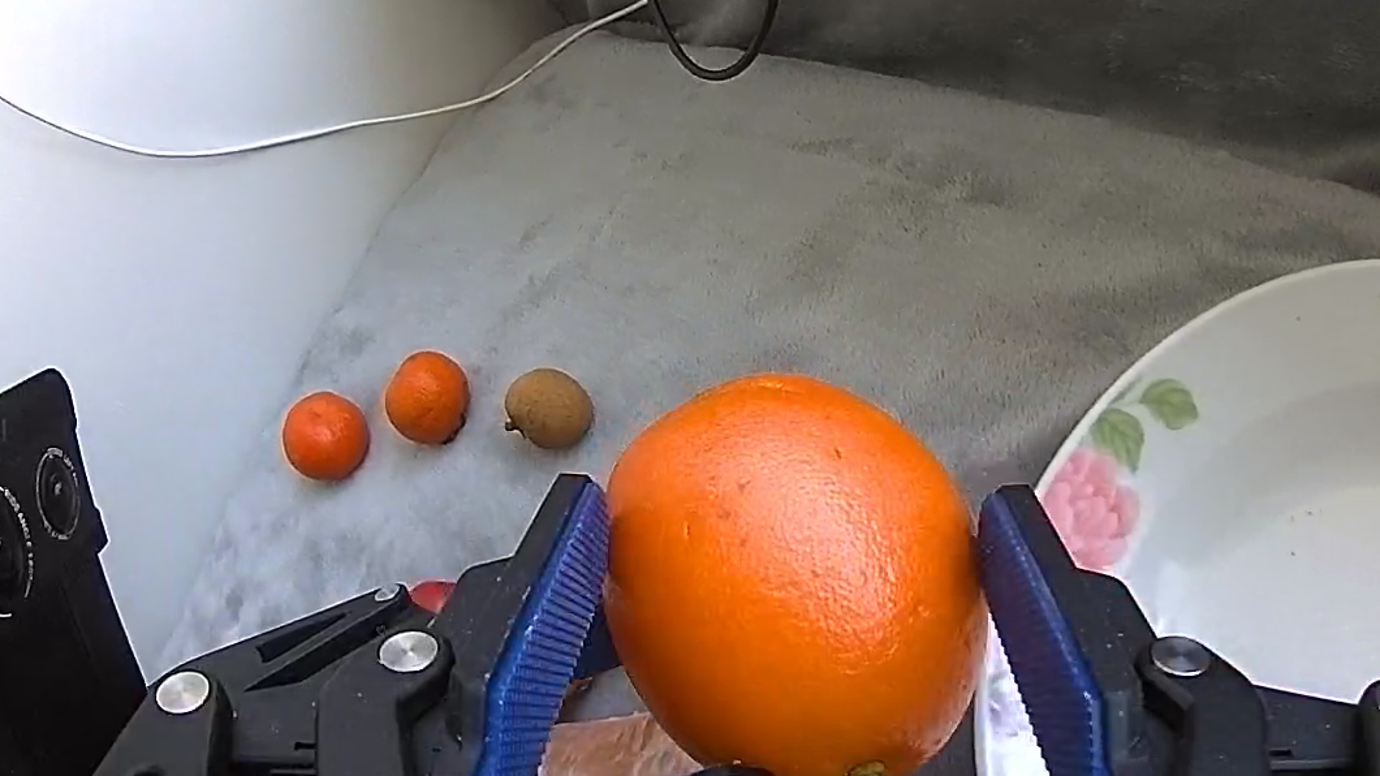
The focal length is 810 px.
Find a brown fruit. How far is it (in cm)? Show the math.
Position in the image: (550, 408)
Edges: (511, 385), (587, 433)
Apparent size = sqrt((587 - 511)**2 + (433 - 385)**2) = 90 px
True size ~ 3.1 cm
Distance = focal length * true size / apparent size = 810 * 3.1 / 90 = 27.9 cm
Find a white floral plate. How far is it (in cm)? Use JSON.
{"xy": [1363, 514], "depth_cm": 14.7}
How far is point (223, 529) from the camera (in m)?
0.343
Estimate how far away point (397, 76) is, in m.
0.392
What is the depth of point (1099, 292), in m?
0.212
